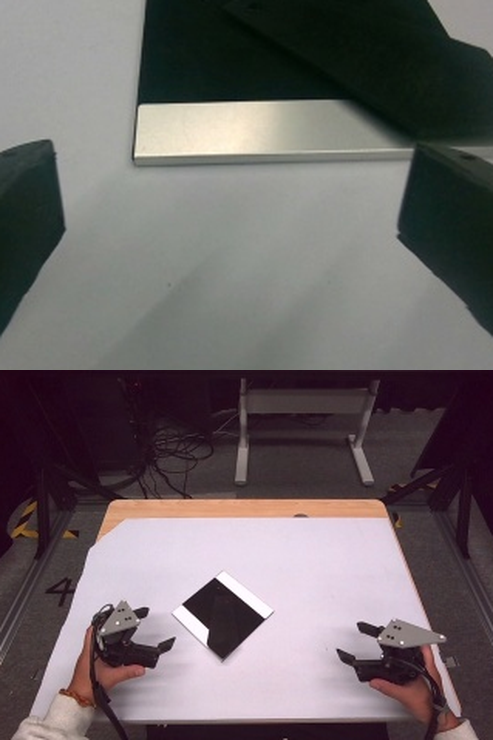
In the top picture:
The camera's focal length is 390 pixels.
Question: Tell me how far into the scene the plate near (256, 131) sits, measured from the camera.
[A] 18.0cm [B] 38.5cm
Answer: A

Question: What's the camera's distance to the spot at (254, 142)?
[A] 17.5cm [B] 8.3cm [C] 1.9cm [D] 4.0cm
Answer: A

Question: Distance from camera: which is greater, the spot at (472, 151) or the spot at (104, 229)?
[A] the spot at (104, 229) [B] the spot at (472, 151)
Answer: B

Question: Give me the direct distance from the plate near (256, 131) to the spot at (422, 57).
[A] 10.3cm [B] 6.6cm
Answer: A

